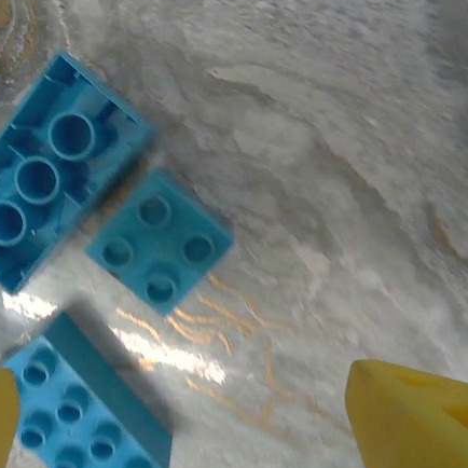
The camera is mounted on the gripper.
Prompt: What's the straight-line gap from fingertip to the small square brick at pixel (x=160, y=241)?
Response: 1.6 inches

Prompt: How far are you from the long studded brick at pixel (x=84, y=412)? Measure from the fingertips.
Response: 2.1 inches

